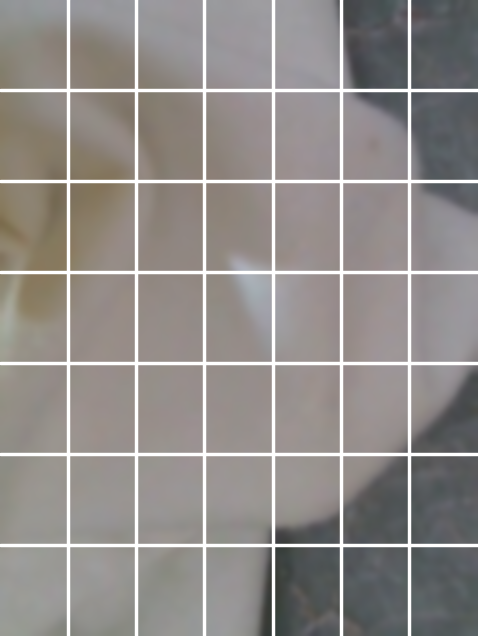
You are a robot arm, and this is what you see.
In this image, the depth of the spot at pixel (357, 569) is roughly 126 mm.
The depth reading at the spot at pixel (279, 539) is 129 mm.
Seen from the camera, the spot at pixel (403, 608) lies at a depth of 124 mm.
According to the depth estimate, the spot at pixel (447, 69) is 123 mm from the camera.
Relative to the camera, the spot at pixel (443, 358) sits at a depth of 105 mm.
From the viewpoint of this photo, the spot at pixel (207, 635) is 123 mm away.
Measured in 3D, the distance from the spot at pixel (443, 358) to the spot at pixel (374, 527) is 37 mm.
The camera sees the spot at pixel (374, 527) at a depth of 125 mm.
